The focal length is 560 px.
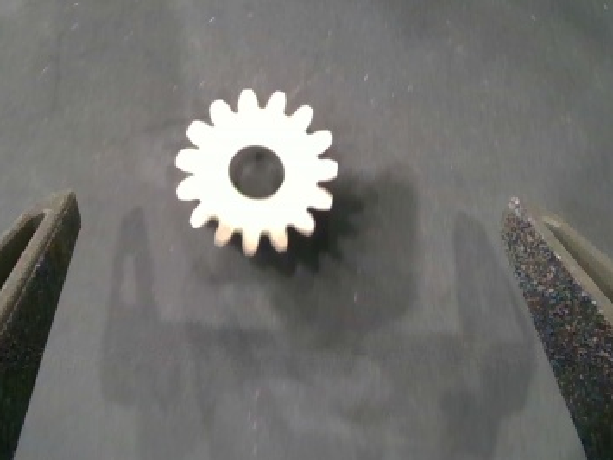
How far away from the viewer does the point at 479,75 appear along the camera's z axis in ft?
0.564

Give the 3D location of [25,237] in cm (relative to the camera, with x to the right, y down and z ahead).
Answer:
(-5.4, 0.2, 10.2)

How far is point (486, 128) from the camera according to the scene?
173 mm

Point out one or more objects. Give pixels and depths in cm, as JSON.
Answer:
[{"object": "loose gear", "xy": [256, 173], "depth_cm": 15.4}]

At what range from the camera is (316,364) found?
6.77 inches

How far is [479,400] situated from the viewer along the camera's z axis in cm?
17.6

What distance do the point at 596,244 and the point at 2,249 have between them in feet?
0.530

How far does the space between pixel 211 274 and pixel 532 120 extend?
10.6 centimetres

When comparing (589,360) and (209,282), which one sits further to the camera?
(209,282)

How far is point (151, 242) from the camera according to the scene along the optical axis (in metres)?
0.167

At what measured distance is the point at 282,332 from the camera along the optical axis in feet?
0.560

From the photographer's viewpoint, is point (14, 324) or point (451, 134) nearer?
point (14, 324)

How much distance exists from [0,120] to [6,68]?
0.016 metres

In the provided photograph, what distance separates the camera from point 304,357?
172mm

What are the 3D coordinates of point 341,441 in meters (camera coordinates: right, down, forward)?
(0.010, 0.065, 0.174)

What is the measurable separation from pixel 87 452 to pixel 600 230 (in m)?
0.170

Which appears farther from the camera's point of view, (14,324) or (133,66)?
(133,66)

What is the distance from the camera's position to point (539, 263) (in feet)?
0.374
